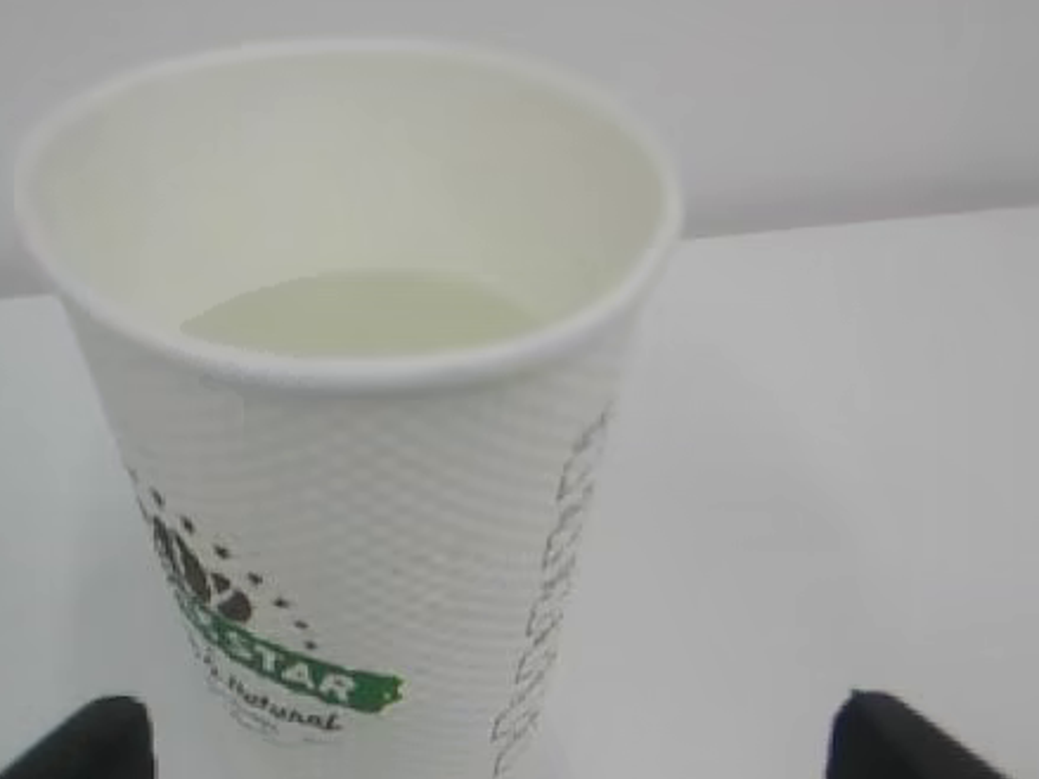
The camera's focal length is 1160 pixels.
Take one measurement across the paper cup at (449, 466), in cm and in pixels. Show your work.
Actual size ≈ 11.3 cm
Edge pixels: (285, 45), (541, 702)
Apparent size = √((541 - 285)² + (702 - 45)²) = 705 px
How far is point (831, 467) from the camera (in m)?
0.29
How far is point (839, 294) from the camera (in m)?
0.35
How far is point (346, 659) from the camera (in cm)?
15.8
